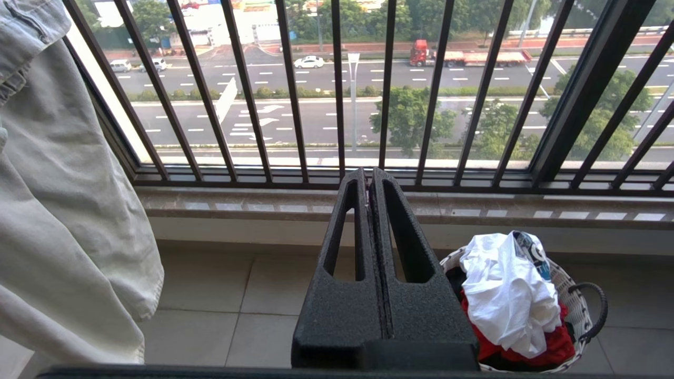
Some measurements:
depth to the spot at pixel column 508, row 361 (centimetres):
81
